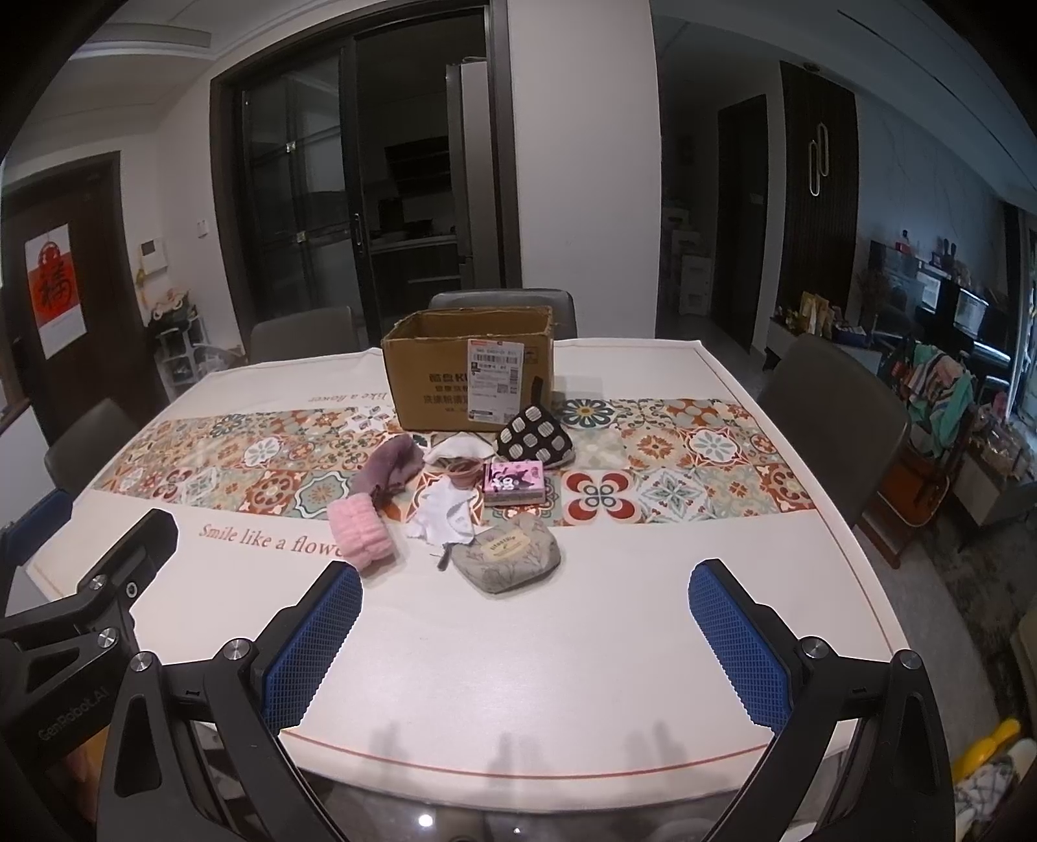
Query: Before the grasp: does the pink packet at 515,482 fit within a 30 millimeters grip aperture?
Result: No
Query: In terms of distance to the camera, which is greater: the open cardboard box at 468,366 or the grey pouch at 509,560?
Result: The open cardboard box
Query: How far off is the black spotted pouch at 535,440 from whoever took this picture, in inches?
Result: Roughly 19.4 inches
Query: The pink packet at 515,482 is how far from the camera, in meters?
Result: Roughly 0.447 meters
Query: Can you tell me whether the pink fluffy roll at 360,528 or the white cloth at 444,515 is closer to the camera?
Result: The pink fluffy roll
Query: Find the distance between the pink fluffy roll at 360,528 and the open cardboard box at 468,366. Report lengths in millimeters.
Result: Roughly 258 millimeters
